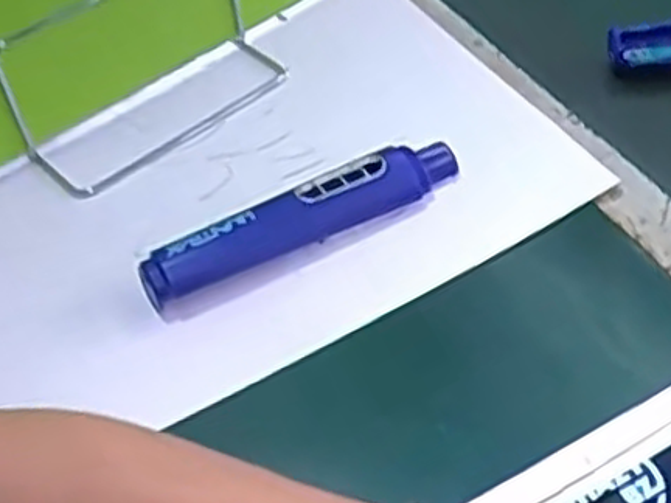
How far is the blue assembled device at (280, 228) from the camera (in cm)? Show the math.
Endpoints: (141, 285), (451, 152)
Physical span ~ 17.2 cm
Span in the image = sqrt((451 - 141)**2 + (285 - 152)**2) = 337 px
Focal length ~ 1010 px
Depth = focal length * physical span / span in the image = 1010 * 17.2 / 337 = 51.5 cm
